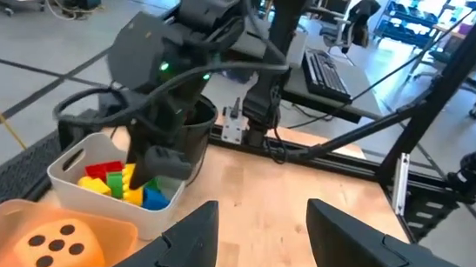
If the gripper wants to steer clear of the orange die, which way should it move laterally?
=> right
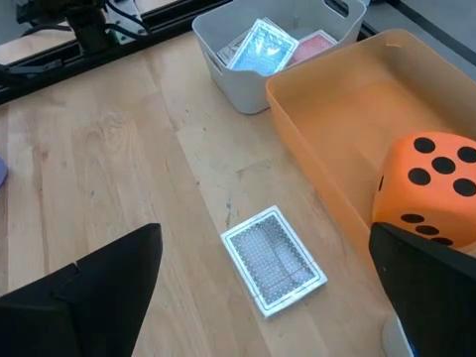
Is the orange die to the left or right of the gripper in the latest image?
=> right
